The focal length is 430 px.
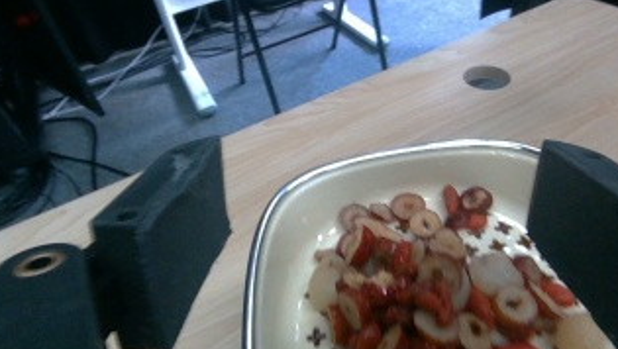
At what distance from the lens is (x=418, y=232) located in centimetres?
18.5

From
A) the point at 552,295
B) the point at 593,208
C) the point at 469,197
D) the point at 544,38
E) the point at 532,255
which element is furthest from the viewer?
the point at 544,38

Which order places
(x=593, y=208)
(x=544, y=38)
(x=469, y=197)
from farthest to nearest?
1. (x=544, y=38)
2. (x=469, y=197)
3. (x=593, y=208)

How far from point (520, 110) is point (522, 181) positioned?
0.252 meters

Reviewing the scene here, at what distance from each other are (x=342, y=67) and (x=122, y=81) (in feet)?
3.101

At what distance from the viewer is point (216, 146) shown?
0.096 metres

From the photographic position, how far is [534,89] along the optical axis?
0.424m

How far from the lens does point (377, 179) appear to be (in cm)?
20.1

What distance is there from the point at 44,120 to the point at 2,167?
431mm

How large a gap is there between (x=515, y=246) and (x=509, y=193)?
0.025 meters

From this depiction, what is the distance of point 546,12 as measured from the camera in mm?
535

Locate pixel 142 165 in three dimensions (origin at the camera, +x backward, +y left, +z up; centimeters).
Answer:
(-142.3, 53.9, 3.1)

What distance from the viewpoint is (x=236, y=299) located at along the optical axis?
1.007ft

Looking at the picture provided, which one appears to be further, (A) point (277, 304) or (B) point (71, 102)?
(B) point (71, 102)

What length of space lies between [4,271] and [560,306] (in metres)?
0.159

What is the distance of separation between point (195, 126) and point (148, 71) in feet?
1.749

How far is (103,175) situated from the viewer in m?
1.416

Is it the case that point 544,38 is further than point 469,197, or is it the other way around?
point 544,38

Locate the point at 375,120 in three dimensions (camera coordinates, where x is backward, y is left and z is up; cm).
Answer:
(-42.6, -6.8, 5.5)

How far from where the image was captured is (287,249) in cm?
18.2

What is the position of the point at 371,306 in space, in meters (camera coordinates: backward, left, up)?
(-0.147, -0.022, -0.045)

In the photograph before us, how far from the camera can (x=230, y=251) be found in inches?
13.30

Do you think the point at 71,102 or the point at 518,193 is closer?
the point at 518,193
